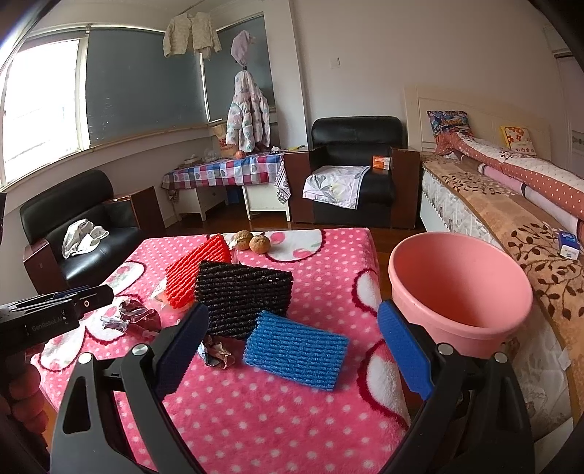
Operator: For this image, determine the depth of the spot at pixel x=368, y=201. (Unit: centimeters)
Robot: approx. 139.8 cm
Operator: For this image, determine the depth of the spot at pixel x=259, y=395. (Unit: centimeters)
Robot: approx. 16.8 cm
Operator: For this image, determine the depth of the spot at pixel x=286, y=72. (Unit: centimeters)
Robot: approx. 170.5 cm
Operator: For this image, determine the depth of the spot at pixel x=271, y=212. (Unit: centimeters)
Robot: approx. 201.8 cm
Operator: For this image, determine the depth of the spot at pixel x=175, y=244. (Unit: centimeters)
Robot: approx. 45.8 cm
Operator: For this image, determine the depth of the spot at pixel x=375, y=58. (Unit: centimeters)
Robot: approx. 144.4 cm
